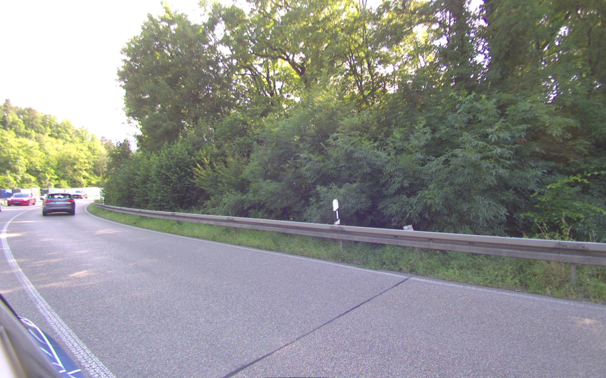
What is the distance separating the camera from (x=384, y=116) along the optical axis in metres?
11.1

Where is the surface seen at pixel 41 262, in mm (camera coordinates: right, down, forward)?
(-5484, 1561, 6731)

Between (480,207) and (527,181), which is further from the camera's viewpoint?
(527,181)

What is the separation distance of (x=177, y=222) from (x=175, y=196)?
15.3 feet

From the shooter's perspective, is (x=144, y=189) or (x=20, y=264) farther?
(x=144, y=189)

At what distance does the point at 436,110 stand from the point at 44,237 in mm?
13297

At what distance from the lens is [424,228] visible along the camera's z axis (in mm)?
6727

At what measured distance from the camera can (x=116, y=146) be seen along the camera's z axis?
101 feet

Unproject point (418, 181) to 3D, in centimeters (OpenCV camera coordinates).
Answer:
(268, -14, 704)

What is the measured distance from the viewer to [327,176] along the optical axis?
372 inches

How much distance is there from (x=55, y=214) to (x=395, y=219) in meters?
22.3

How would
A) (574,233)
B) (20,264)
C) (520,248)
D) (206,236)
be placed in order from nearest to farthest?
(520,248) < (574,233) < (20,264) < (206,236)

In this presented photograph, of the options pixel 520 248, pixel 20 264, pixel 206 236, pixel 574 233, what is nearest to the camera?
pixel 520 248

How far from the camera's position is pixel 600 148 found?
30.9 feet

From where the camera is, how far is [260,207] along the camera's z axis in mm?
13052

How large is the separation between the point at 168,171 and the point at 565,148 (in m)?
17.6

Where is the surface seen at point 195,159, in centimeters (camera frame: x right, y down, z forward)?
(-580, -156, 1776)

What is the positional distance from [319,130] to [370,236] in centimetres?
526

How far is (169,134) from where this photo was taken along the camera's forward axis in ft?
95.2

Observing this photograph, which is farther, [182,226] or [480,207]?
[182,226]

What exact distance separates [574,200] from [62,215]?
28703 millimetres

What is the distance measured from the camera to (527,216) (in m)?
6.90

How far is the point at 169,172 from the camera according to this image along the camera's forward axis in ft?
57.1
